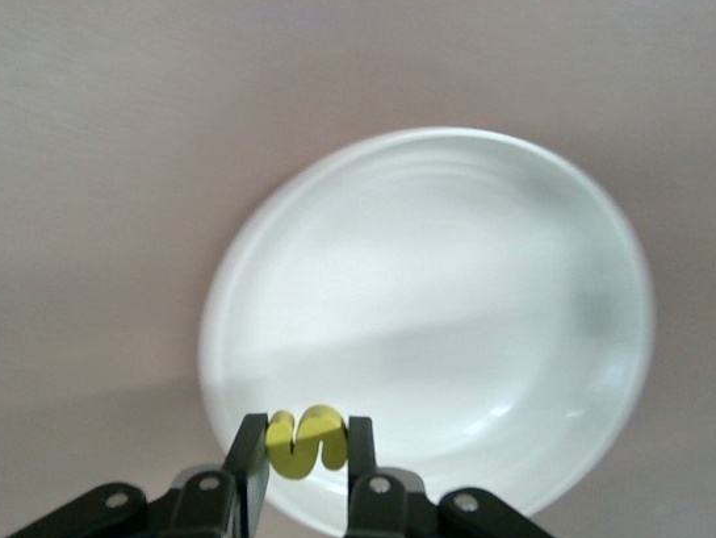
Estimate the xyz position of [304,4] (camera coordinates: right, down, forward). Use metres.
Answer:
(-0.022, -0.106, 0.201)

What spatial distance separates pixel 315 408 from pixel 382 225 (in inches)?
3.79

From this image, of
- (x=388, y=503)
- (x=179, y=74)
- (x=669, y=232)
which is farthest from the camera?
(x=669, y=232)

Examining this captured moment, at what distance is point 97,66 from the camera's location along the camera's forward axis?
0.198 m

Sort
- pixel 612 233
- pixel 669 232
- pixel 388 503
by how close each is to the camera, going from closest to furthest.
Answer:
pixel 388 503
pixel 612 233
pixel 669 232

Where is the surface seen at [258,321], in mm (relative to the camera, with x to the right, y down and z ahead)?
(-44, 23, 222)

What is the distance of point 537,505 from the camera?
0.261 m

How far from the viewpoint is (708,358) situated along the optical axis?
0.270 meters

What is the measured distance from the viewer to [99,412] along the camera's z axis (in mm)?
238

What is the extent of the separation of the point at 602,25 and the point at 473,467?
0.217 m

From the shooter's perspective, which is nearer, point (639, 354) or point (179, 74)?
point (179, 74)

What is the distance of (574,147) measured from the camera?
231 mm

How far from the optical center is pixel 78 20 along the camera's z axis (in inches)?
7.59

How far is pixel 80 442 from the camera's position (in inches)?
9.49

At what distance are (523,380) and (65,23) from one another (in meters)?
0.256

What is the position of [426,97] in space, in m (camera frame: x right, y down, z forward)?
(0.029, -0.073, 0.217)

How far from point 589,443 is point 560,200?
0.410ft

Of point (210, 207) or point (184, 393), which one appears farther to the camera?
point (184, 393)

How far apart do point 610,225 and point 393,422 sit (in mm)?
136

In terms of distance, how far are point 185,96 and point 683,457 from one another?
0.316 meters

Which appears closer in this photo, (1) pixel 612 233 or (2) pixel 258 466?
(2) pixel 258 466

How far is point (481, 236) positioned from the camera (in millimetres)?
230

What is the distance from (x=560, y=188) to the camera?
21.8 centimetres
